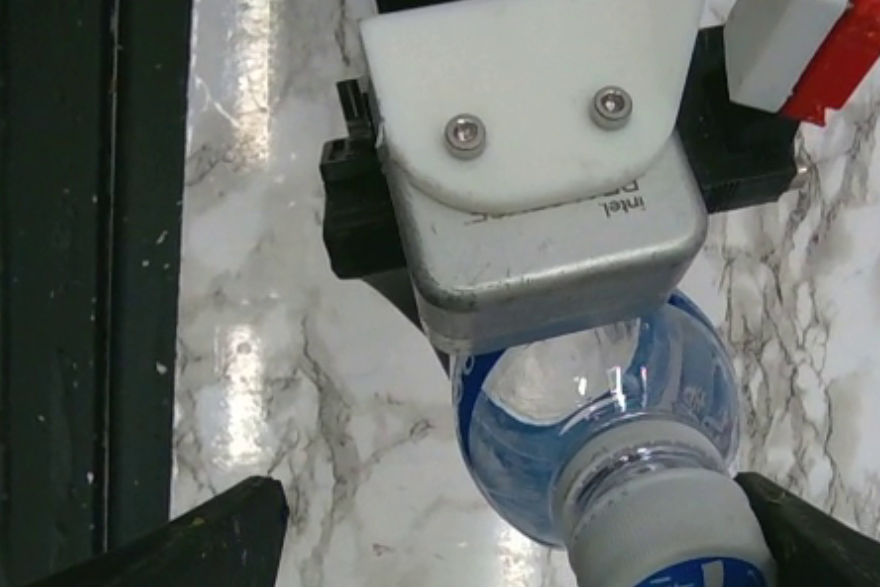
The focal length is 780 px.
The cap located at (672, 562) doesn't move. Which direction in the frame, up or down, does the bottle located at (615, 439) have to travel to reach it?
Down.

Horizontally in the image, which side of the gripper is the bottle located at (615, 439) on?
Right.

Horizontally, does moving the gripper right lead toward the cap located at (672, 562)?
Yes.

